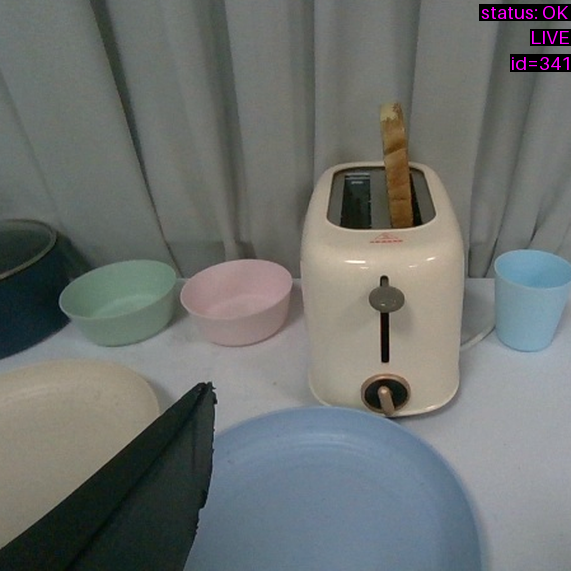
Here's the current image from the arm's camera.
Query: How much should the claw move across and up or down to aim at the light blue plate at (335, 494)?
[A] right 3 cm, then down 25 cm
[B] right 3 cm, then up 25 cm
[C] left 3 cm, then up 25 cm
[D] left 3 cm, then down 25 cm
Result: D
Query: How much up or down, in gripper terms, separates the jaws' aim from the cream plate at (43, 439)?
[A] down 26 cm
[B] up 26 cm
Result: A
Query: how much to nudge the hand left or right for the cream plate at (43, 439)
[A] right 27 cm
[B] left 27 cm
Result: B
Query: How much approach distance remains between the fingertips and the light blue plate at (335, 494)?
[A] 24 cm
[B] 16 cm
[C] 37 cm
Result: B
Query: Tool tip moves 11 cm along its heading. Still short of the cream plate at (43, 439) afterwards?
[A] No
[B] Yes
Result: B
